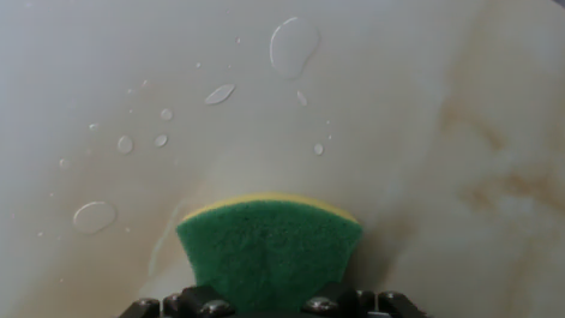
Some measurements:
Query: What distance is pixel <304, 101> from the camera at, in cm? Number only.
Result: 26.1
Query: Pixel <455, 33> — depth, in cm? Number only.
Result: 26.2
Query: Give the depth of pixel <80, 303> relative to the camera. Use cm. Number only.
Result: 26.4
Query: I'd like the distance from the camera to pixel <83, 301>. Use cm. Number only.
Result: 26.4
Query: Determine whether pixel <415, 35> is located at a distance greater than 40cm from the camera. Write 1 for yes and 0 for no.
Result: 0
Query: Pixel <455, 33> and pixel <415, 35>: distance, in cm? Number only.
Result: 1.9
